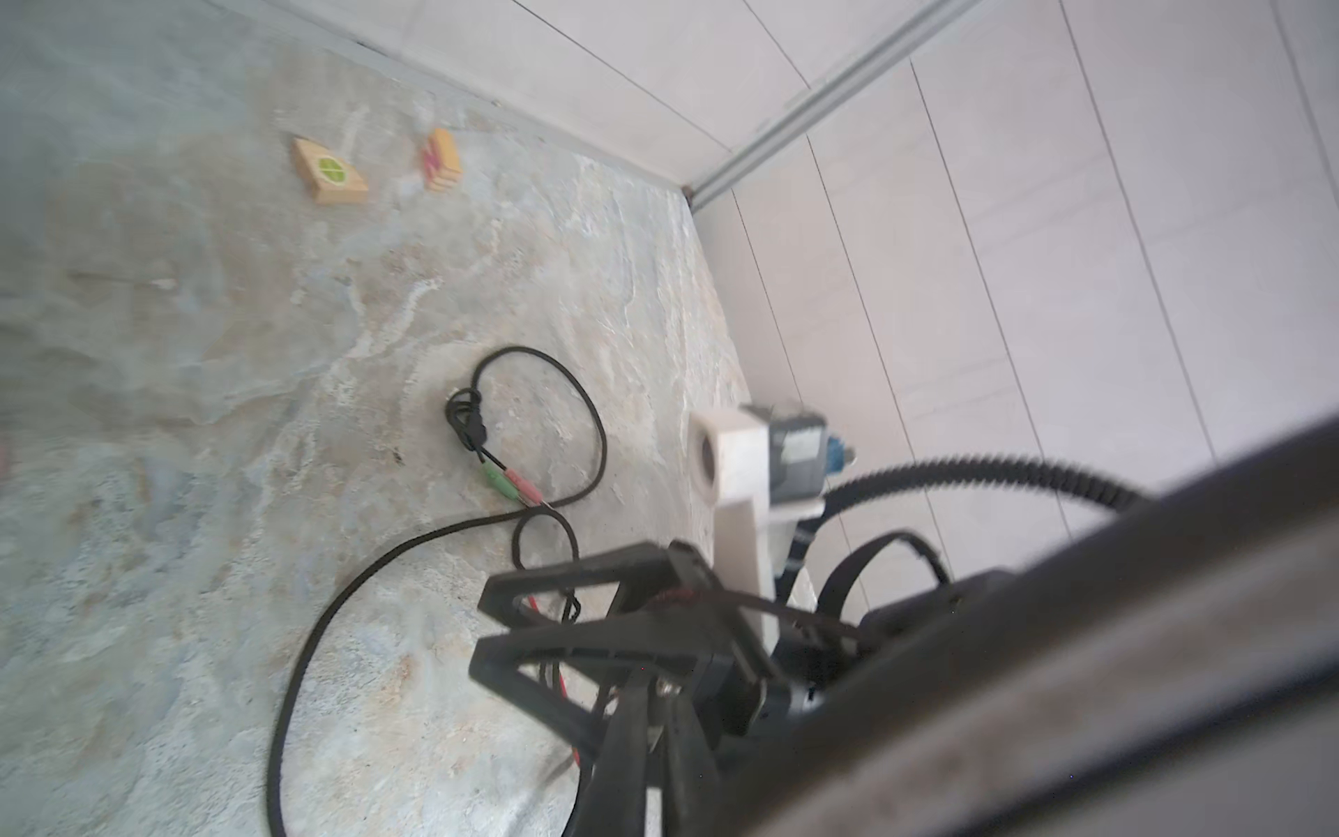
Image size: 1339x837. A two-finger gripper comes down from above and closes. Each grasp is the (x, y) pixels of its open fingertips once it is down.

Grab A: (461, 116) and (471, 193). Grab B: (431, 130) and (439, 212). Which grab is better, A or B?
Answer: B

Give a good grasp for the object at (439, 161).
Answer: [[395, 134], [471, 202]]

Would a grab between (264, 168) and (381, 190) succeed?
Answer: Yes

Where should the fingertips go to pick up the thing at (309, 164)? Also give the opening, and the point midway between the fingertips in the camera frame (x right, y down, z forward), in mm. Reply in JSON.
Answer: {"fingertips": [[269, 139], [378, 212]], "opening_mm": 62, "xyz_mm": [-203, -159, 298]}

